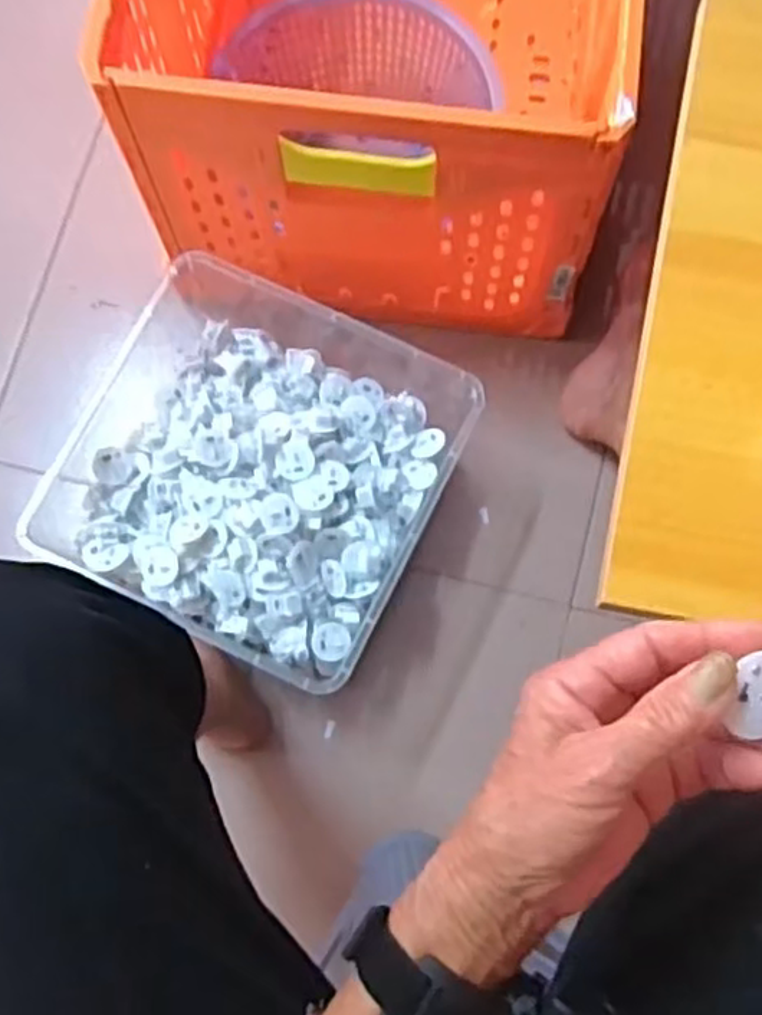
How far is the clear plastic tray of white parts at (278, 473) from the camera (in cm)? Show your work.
Endpoints: (97, 388), (415, 549)
Actual size ≈ 32.6 cm
Size in the image = sqrt((415 - 97)^2 + (549 - 388)^2) = 356 px
Focal length ≈ 910 px
Depth = focal length * actual size / size in the image = 910 * 32.6 / 356 = 83.3 cm
